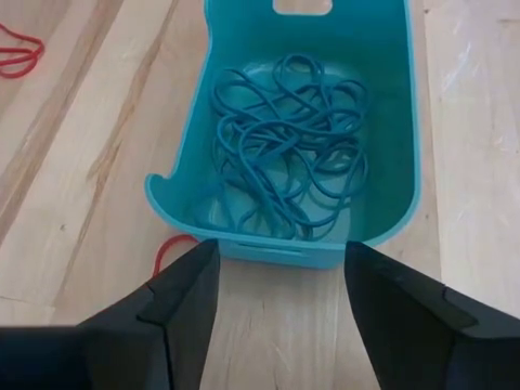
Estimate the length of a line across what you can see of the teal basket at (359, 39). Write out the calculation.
Actual span: about 10.4 cm
Edge pixels: (183, 134), (416, 134)
Apparent span = 416 - 183 = 233 px
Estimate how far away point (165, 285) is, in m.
0.074
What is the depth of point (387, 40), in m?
0.184
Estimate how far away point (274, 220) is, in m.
0.185
